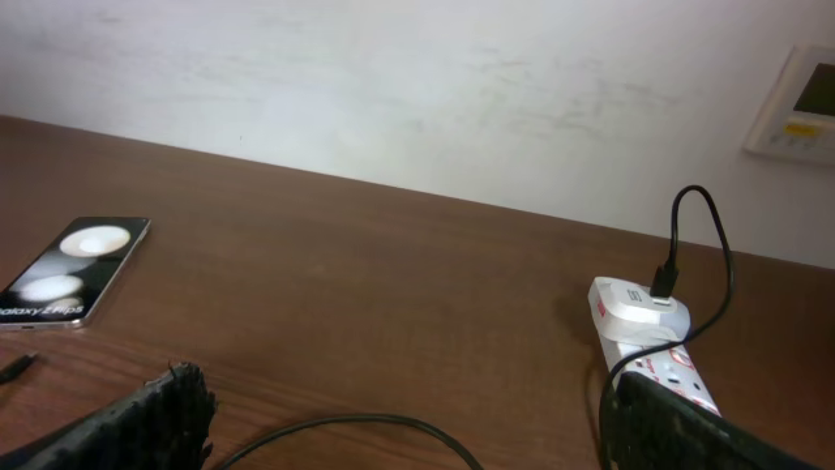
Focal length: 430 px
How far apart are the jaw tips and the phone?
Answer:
Approximately 38 centimeters.
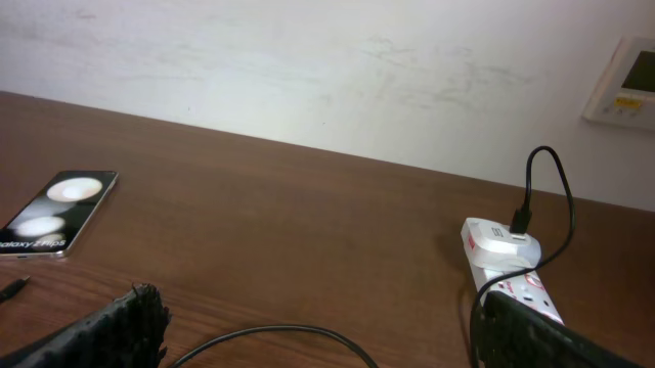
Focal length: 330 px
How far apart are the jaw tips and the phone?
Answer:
Approximately 38 centimeters.
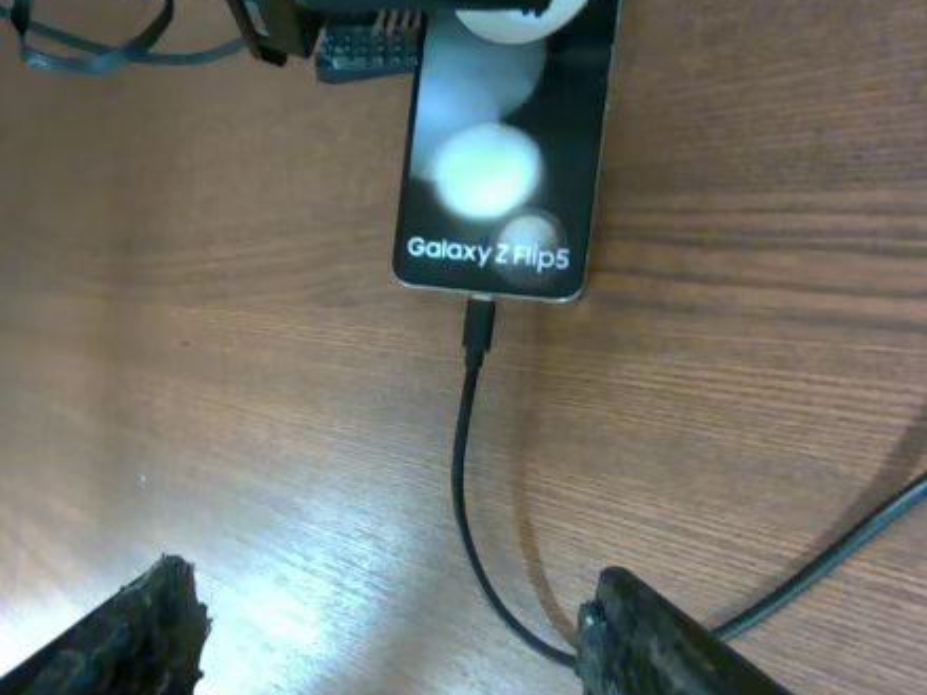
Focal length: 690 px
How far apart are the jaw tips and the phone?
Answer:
Approximately 20 centimeters.
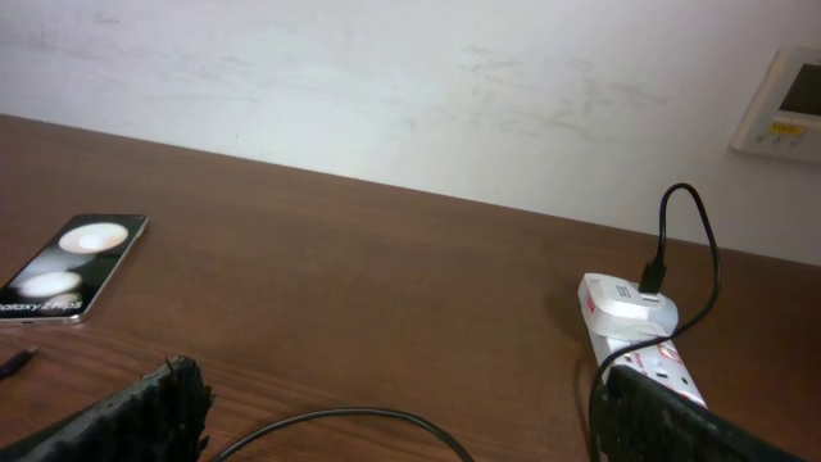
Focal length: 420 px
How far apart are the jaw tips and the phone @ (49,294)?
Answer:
Approximately 37 centimeters.
